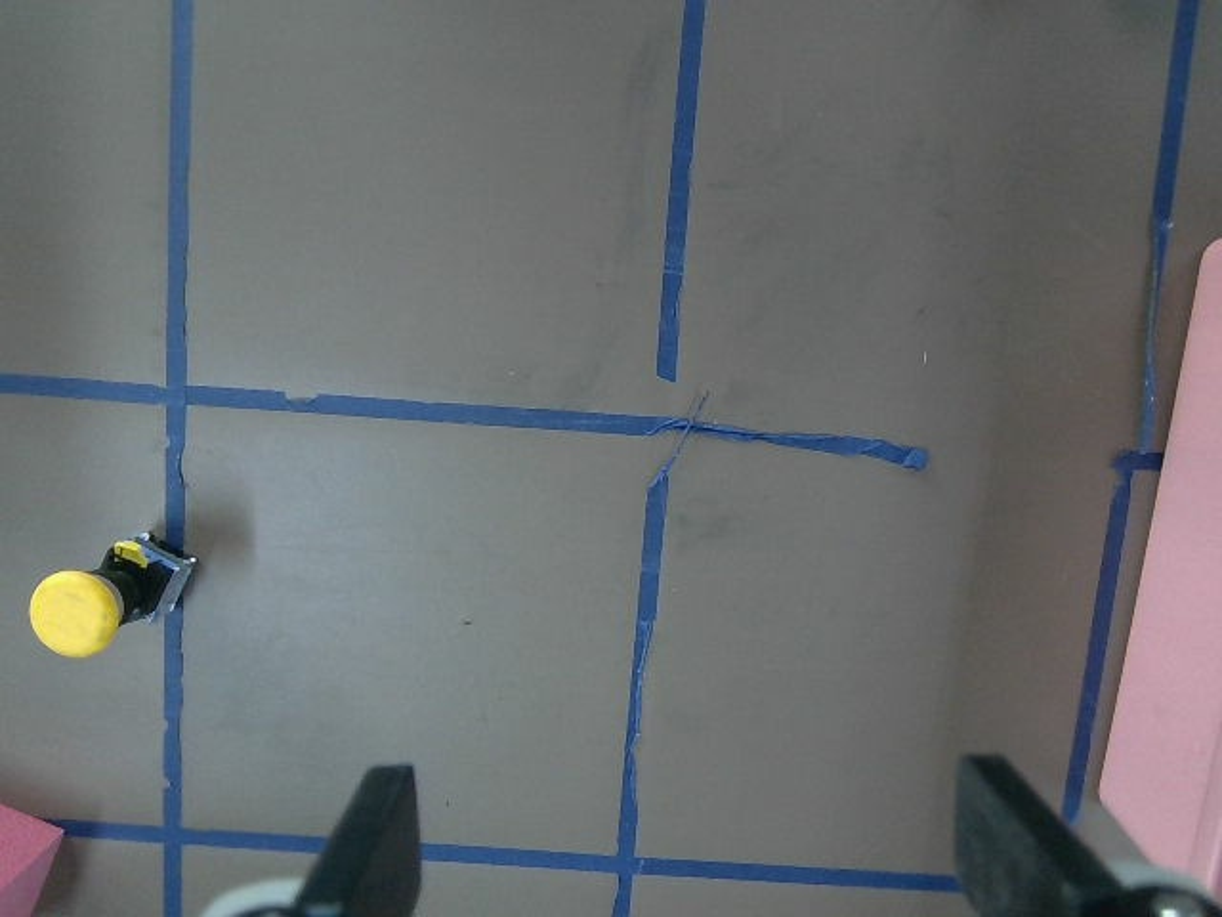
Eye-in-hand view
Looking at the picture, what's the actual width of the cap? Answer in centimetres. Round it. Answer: 4 centimeters
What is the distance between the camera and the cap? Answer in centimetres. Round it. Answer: 38 centimeters
